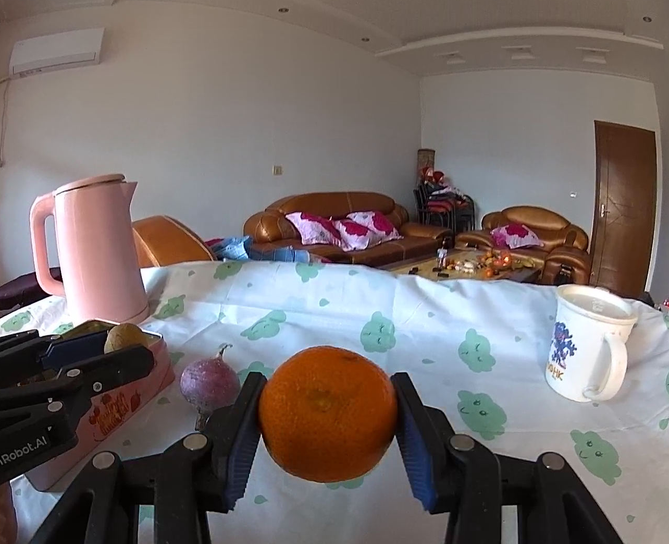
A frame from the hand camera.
the depth at the spot at pixel (x=356, y=168)? A rough figure will do.
Estimated at 12 ft.
How far does the spot at pixel (x=227, y=182) sit from the spot at pixel (x=258, y=541)? A rough figure will do.
Roughly 9 ft.
Relative to the camera, is the spot at pixel (x=227, y=182) nearer than the spot at pixel (x=258, y=541)? Write 1 for yes and 0 for no.
0
Give me the depth of the spot at pixel (x=244, y=225). A rough figure will do.
Close to 9 ft.
Which is the closer of the two, the spot at pixel (x=414, y=273) or the spot at pixel (x=178, y=203)?
The spot at pixel (x=414, y=273) is nearer the lens.
